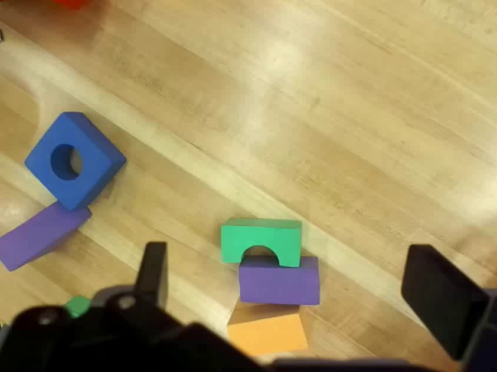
Query: Suppose a sheet of paper hides the photo's right half. Would most of the blue block located at (72, 134) be hidden?
Result: No
Query: Reading the picture like a line of English text, which of the orange block located at (266, 331) or the blue block located at (72, 134) would you reach first?
Result: The blue block
